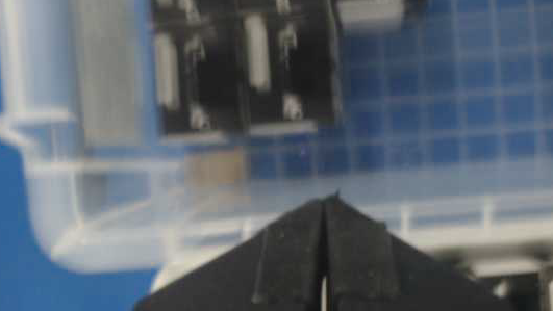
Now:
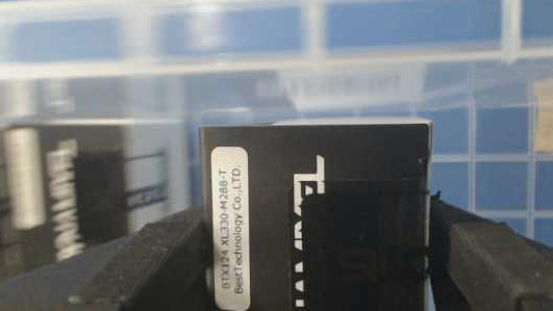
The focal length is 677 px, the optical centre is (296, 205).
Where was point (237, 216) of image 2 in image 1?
out of view
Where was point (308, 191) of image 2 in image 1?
out of view
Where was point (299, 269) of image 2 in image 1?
out of view
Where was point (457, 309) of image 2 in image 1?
on the gripper
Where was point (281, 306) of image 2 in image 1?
out of view
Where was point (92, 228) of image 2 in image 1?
out of view
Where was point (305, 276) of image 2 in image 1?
out of view
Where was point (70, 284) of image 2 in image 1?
on the gripper
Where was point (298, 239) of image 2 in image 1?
out of view
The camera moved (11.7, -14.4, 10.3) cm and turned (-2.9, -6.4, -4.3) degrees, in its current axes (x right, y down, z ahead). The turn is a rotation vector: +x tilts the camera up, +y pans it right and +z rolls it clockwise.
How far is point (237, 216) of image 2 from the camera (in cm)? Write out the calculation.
In image 1: out of view, so can't triangulate
Depth ≈ 13.9 cm
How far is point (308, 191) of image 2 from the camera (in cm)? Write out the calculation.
In image 1: out of view, so can't triangulate
Depth ≈ 13.5 cm
